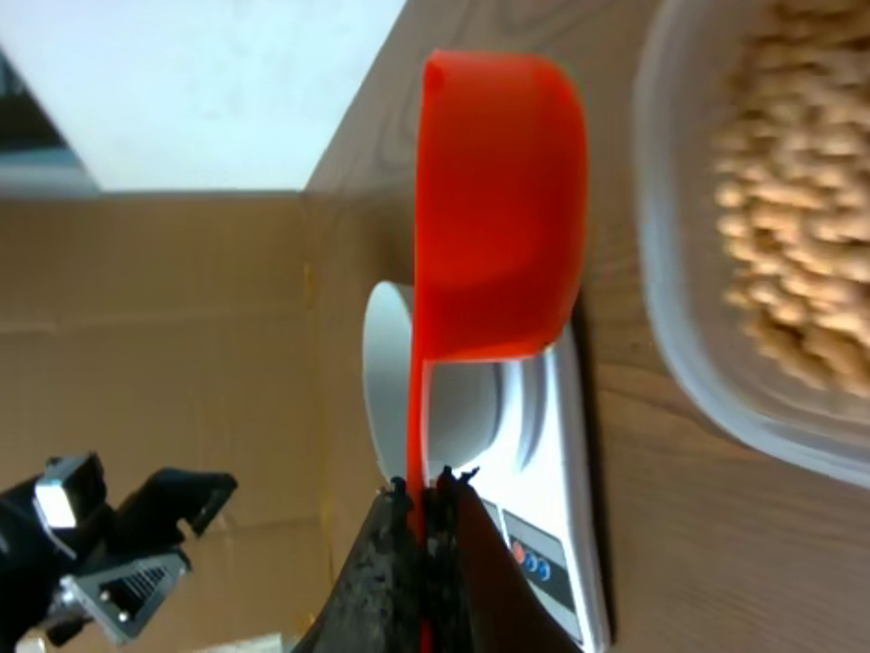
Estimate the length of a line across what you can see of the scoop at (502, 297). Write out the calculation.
Actual span ≈ 2.9 cm
Opposite edges: (416, 294), (575, 300)
Span in the image = sqrt((575 - 416)^2 + (300 - 294)^2) = 159 px
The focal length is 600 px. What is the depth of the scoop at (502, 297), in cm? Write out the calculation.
Depth = focal length * actual span / span in the image = 600 * 2.9 / 159 = 10.9 cm
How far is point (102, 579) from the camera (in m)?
0.43
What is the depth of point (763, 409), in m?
0.13
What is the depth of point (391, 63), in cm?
58.5
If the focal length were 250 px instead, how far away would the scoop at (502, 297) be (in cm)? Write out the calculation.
Depth = focal length * actual span / span in the image = 250 * 2.9 / 159 = 4.6 cm
